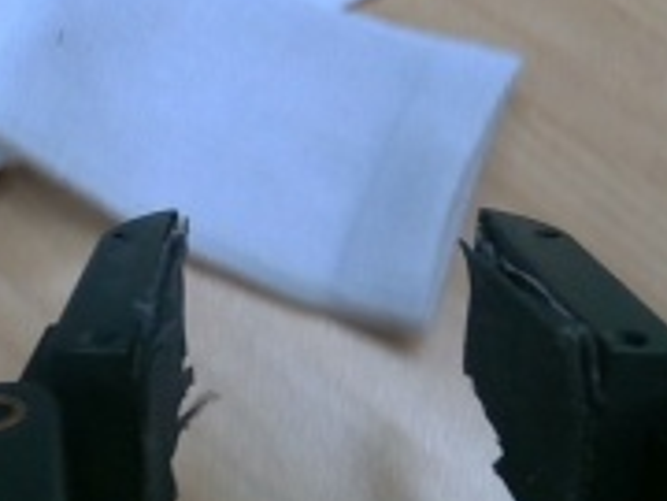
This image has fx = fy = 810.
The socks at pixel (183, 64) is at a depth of 174 mm.
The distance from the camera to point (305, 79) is 175 mm.
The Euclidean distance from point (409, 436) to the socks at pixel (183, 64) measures 91 mm.
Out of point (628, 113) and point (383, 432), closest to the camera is point (383, 432).
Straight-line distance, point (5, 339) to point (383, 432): 78 mm.
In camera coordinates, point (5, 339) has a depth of 159 mm.
